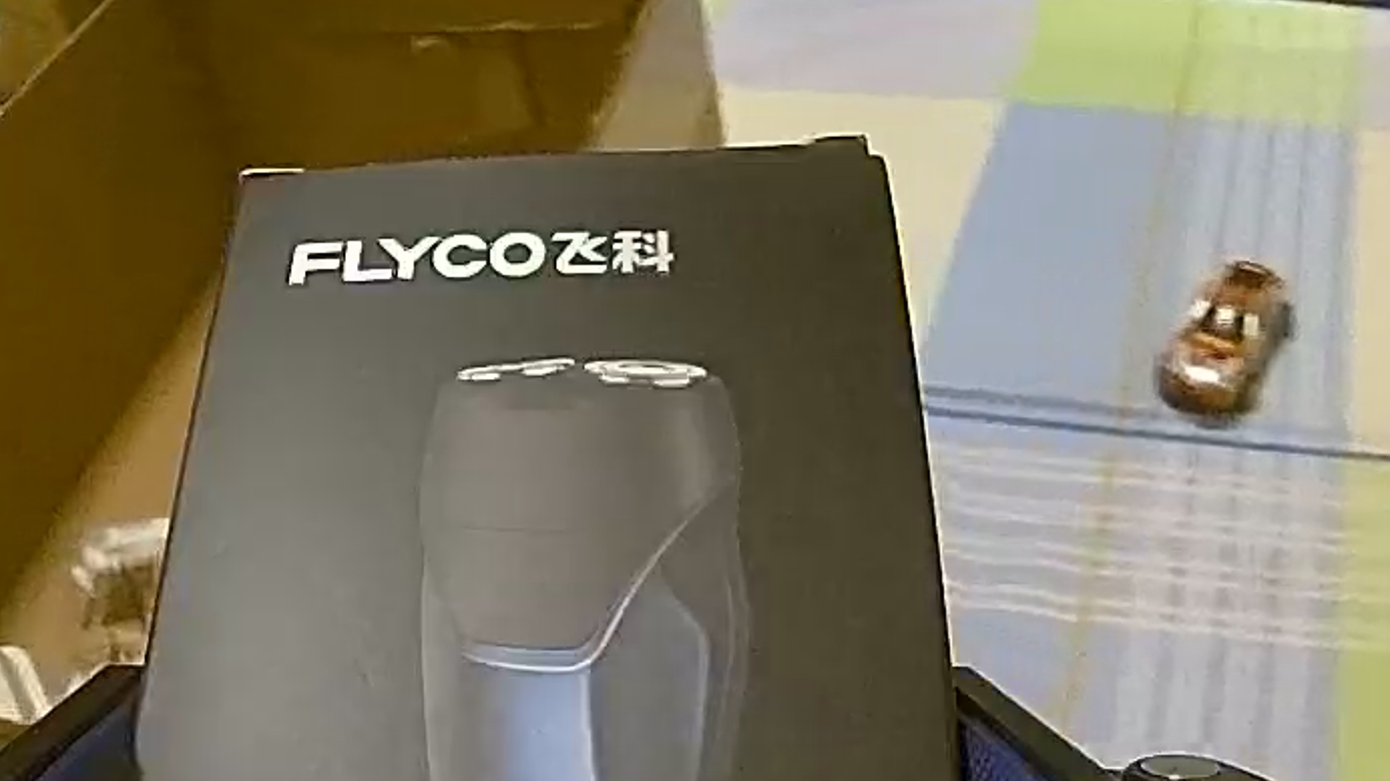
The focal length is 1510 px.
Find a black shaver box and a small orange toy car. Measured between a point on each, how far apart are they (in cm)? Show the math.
Black shaver box: at (547, 705), depth ≈ 12.2 cm
Small orange toy car: at (1240, 316), depth ≈ 44.6 cm
Gap across the image ≈ 22.6 cm
Depth gap = 44.6 − 12.2 = 32.4 cm
Total distance = √(gap across the image² + depth gap²) = √(22.6² + 32.4²) = 39.5 cm
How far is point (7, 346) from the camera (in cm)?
48.4
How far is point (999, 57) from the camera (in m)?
0.61
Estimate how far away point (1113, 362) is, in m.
0.47
